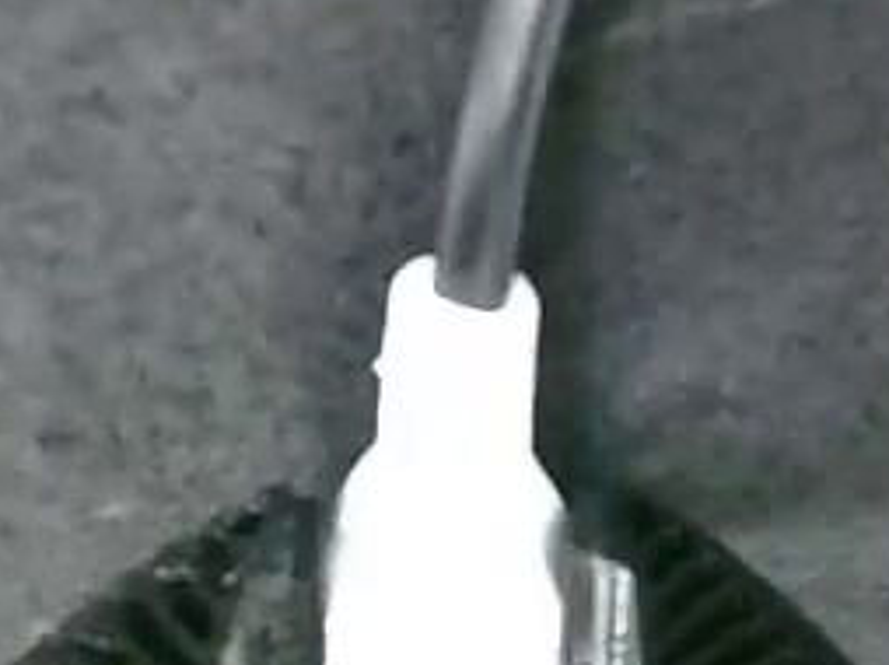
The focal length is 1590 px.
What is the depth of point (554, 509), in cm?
11.5
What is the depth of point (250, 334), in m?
0.114
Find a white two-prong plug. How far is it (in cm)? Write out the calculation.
Pixel: (446, 523)
Edge pixels: (334, 531), (561, 516)
Apparent span = √((561 - 334)² + (531 - 516)²) = 227 px
Actual span ≈ 1.7 cm
Distance from the camera = focal length × actual span / apparent span = 1590 × 1.7 / 227 = 11.9 cm
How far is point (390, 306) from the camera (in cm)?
10.8
